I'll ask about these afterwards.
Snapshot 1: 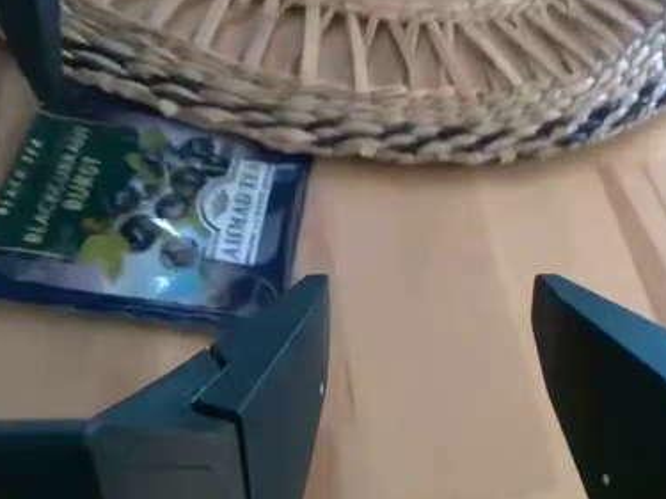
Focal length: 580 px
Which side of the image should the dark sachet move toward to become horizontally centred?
Right.

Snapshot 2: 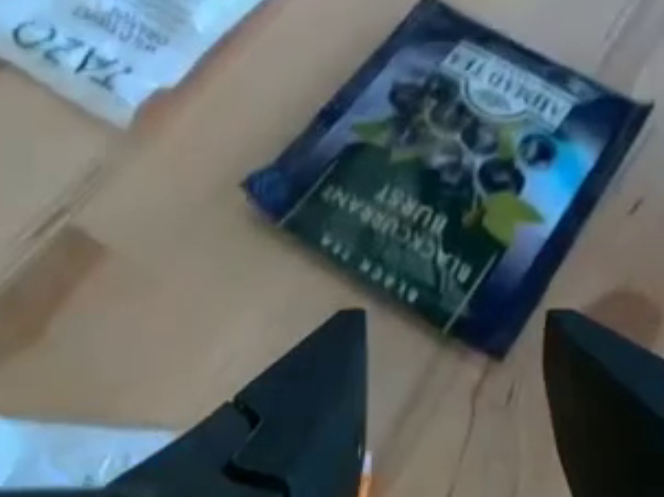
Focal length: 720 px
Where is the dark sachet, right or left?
Right.

